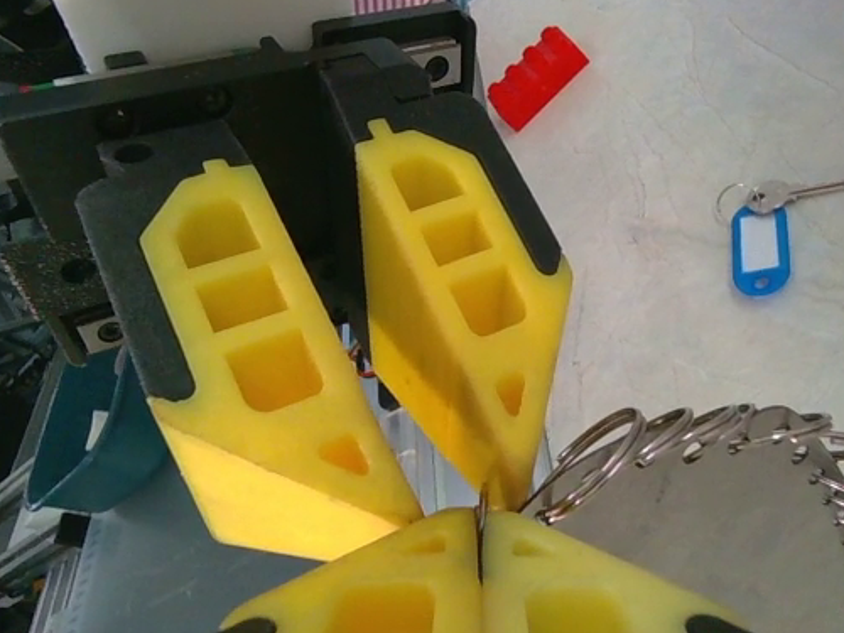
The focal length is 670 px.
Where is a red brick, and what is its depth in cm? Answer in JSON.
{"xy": [537, 73], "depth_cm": 42.0}
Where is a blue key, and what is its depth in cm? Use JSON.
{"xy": [758, 248], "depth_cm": 27.4}
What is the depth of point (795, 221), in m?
0.27
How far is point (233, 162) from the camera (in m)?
0.11
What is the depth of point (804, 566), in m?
0.13
